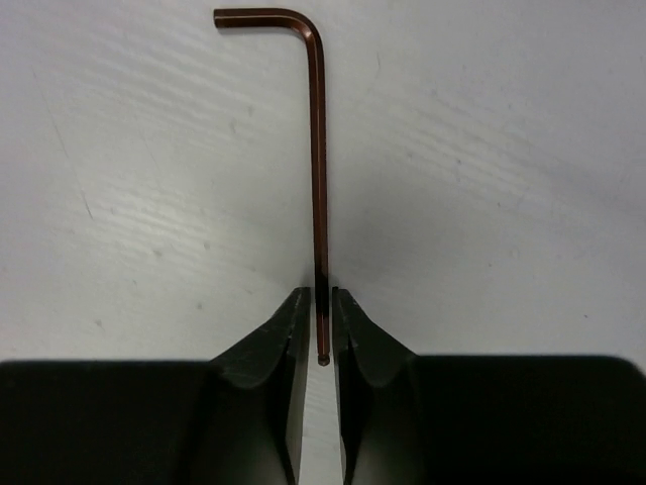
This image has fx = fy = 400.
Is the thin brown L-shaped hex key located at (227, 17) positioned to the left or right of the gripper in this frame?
For the thin brown L-shaped hex key located at (227, 17), it's left.
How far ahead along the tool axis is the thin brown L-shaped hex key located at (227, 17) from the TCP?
Around 0.041 m to go.
